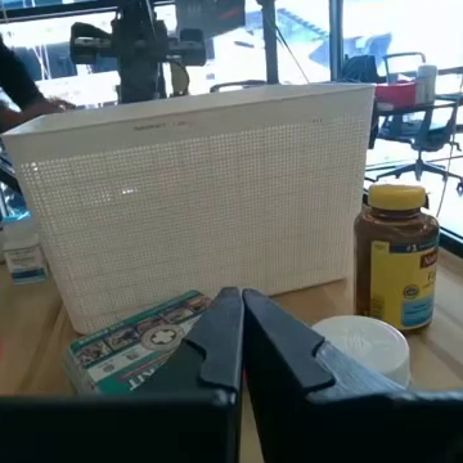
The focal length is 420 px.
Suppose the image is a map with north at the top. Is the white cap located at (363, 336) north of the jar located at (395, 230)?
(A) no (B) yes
A
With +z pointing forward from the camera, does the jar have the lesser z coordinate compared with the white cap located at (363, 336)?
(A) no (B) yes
A
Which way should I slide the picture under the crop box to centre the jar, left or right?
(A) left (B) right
A
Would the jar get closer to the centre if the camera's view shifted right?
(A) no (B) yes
B
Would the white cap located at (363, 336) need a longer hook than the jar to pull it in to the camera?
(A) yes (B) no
B
